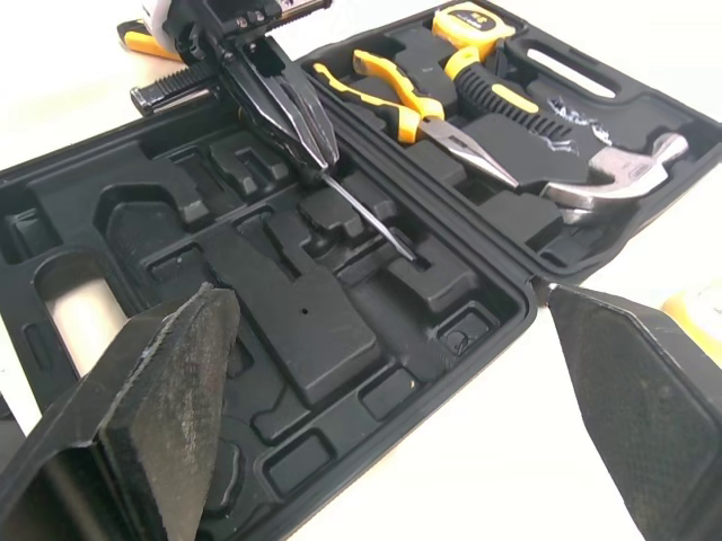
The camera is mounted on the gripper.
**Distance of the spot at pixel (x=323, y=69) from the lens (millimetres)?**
about 301 mm

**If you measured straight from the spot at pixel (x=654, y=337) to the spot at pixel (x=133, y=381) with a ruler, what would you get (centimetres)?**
about 7.6 cm

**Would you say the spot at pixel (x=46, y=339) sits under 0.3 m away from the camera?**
yep

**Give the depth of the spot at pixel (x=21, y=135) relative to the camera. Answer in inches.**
about 11.7 in

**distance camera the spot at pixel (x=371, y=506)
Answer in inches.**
about 6.9 in

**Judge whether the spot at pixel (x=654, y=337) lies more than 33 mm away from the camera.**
yep

